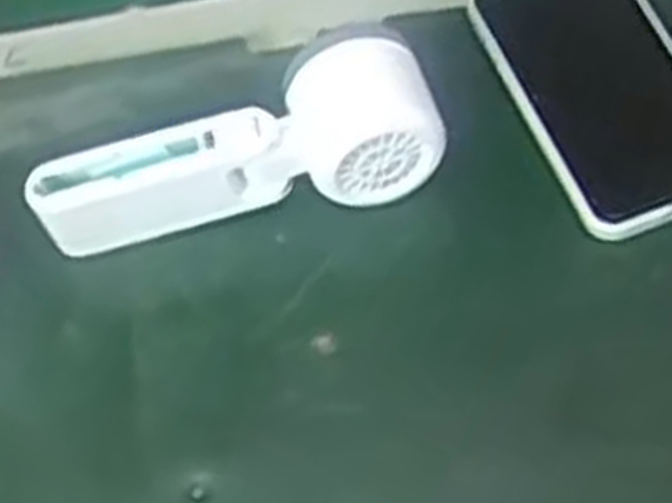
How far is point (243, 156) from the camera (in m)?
0.531
